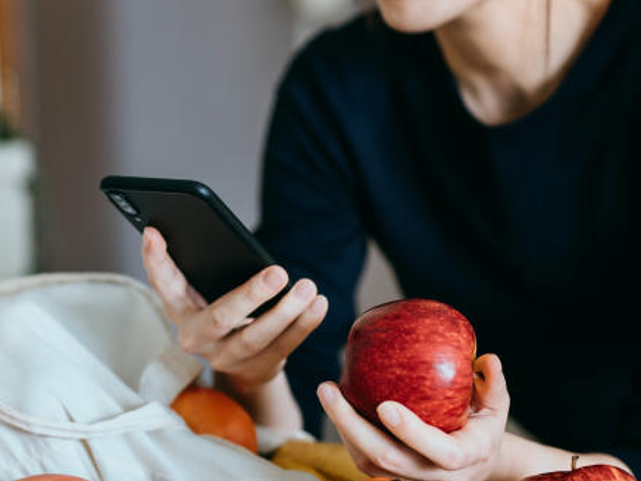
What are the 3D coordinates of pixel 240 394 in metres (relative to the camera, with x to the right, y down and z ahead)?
(-0.07, 0.14, 1.17)

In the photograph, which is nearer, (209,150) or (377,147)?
(377,147)

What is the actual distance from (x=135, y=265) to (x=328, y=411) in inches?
115

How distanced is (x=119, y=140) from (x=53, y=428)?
2887mm

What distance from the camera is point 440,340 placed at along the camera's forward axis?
2.49ft

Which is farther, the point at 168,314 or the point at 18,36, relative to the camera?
the point at 18,36

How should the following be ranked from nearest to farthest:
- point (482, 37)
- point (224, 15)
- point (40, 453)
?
point (40, 453), point (482, 37), point (224, 15)

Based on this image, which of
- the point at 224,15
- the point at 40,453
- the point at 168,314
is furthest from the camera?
the point at 224,15

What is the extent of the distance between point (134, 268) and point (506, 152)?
2430 millimetres

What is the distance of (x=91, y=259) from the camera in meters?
3.62

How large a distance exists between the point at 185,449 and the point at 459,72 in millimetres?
752

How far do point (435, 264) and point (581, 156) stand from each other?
0.66 ft

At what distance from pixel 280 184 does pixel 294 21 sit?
2115 millimetres

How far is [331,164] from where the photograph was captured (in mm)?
1446

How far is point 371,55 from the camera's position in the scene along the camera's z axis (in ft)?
4.75

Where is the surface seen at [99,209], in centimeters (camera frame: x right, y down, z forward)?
(-64, -9, 360)

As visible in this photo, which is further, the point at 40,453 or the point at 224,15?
the point at 224,15

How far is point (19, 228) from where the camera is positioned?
254 cm

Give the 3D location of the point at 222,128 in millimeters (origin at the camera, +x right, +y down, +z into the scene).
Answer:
(-279, -319, 3600)

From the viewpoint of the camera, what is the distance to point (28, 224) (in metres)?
2.56

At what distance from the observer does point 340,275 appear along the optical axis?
1.44 metres

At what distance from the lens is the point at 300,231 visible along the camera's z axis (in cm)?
142

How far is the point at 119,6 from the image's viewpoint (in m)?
3.53
